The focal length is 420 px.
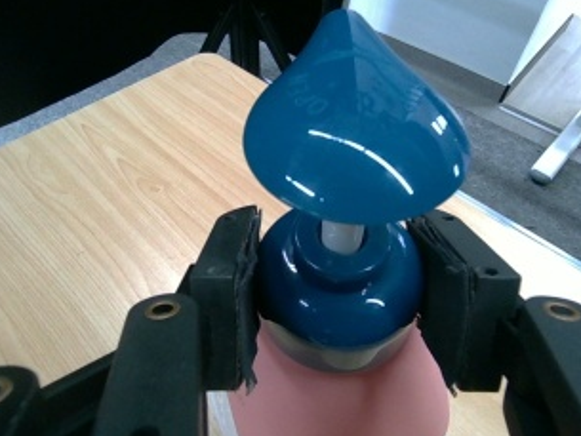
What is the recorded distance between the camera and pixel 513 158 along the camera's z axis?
1.361 metres

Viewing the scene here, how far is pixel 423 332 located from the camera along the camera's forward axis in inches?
3.57

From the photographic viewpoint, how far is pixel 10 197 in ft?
1.299

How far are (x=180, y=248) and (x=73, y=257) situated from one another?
0.293ft

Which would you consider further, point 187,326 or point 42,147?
point 42,147

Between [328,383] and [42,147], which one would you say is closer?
[328,383]

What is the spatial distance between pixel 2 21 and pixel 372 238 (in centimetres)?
129.4

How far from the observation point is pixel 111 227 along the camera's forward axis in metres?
0.377

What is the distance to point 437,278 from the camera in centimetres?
8.3

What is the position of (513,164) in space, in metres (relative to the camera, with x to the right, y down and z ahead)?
(0.735, -0.176, 1.345)

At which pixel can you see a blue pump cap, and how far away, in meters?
(343, 178), 0.055 meters

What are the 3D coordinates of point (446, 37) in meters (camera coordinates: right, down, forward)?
(0.595, -0.689, 1.552)

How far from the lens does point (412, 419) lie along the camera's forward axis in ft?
0.304

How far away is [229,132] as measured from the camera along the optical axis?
1.511ft

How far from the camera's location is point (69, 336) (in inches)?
12.33

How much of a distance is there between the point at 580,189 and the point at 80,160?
1418mm

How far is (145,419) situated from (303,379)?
0.153 ft

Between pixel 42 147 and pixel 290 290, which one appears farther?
pixel 42 147
